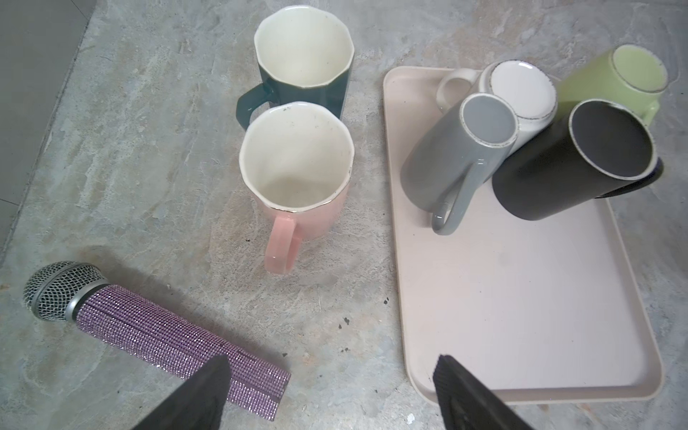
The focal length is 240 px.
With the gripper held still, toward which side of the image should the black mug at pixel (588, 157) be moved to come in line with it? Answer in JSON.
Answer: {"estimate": "left"}
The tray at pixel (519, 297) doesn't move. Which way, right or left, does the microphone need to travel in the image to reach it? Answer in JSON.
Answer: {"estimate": "right"}
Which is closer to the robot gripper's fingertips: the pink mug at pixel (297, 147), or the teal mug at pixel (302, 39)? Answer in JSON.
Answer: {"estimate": "pink mug"}
